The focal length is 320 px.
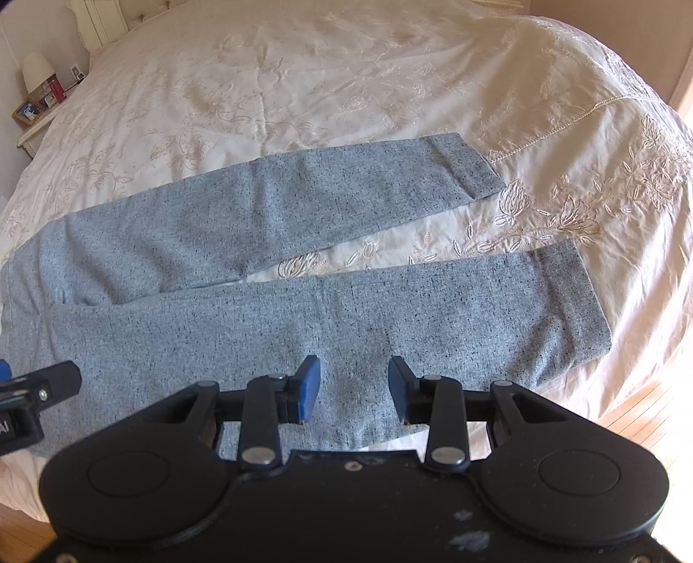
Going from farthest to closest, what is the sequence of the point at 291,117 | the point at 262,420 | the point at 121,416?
the point at 291,117
the point at 121,416
the point at 262,420

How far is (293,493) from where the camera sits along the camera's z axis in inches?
1.82

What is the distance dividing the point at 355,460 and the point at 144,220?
16.90 inches

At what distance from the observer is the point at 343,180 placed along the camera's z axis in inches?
14.44

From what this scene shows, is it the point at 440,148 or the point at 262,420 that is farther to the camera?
the point at 440,148

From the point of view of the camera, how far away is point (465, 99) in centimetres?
43.2

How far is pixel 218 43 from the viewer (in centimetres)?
68.7

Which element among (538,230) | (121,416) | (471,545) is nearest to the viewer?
(471,545)

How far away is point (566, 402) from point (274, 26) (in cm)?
108.8

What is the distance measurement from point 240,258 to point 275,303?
6.8 centimetres

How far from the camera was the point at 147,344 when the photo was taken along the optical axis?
10.93 inches

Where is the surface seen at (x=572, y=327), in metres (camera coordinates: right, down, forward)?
(0.207, 0.043, 0.254)

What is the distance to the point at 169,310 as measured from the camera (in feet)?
0.947

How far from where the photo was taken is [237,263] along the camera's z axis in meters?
0.319

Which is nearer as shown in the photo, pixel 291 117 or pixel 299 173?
pixel 299 173

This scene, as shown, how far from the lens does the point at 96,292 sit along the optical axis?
309 mm

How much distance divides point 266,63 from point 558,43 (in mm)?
595

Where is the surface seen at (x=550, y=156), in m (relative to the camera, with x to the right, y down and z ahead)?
(0.246, -0.159, 0.331)

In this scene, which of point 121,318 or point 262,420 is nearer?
point 262,420

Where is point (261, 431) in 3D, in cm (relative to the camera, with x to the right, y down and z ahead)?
(-2.1, 3.3, 6.3)

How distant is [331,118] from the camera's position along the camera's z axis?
435 millimetres

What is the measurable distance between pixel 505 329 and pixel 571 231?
143mm

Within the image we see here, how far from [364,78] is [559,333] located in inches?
19.92
